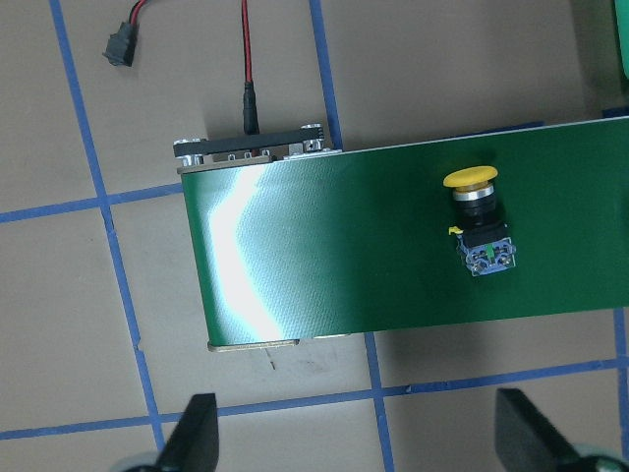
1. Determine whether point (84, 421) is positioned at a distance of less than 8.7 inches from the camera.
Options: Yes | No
No
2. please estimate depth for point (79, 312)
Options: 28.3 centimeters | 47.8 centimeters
47.8 centimeters
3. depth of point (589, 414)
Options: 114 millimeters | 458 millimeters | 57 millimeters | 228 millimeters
458 millimeters
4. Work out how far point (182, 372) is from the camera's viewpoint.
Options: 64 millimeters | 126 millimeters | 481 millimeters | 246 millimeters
481 millimeters
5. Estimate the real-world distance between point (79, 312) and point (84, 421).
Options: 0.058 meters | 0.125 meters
0.125 meters
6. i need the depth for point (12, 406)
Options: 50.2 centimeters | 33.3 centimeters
50.2 centimeters
